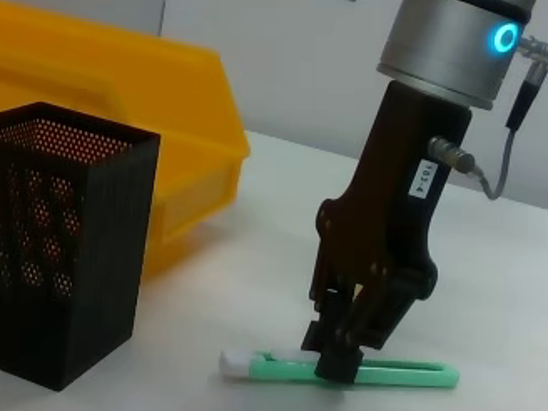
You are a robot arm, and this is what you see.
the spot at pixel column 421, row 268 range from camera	18.7 in
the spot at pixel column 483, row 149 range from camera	37.3 in
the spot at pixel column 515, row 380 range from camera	22.1 in
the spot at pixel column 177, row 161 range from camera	26.5 in
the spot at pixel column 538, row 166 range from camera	36.9 in
